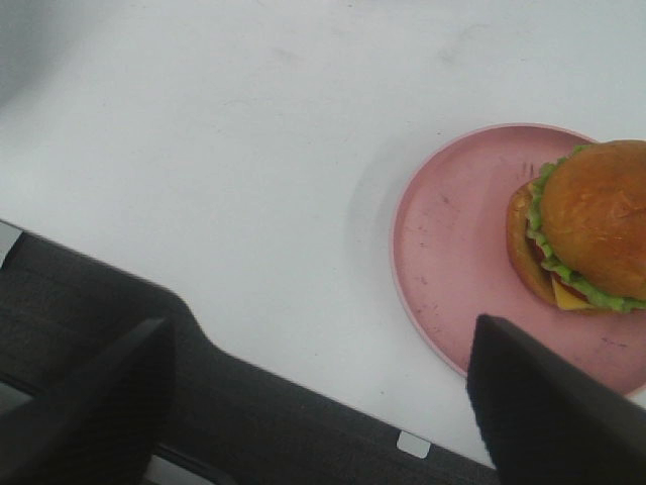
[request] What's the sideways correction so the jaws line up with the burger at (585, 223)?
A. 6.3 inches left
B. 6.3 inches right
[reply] B. 6.3 inches right
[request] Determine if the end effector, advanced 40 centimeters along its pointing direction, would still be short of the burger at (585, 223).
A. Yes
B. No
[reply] B. No
